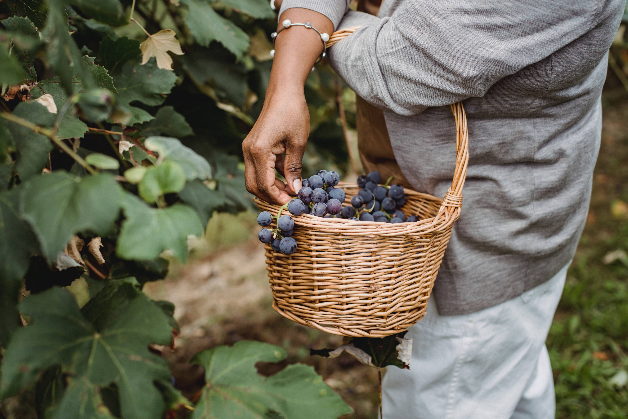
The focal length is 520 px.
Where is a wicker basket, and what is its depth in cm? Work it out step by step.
Position in the image: (368, 261)
Endpoints: (285, 316), (466, 171)
Size in pixels = √((466 - 285)² + (316 - 171)²) = 232 px
Physical size ≈ 29.6 cm
Depth = focal length · physical size / size in pixels = 520 · 29.6 / 232 = 66.3 cm
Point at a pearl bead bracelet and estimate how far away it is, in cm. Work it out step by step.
Position in the image: (305, 25)
Endpoints: (273, 32), (326, 44)
Size in pixels = √((326 - 273)² + (44 - 32)²) = 54 px
Physical size ≈ 7.6 cm
Depth = focal length · physical size / size in pixels = 520 · 7.6 / 54 = 73.2 cm
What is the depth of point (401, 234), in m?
0.617
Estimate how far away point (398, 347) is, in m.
0.781
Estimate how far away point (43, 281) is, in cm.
60.5
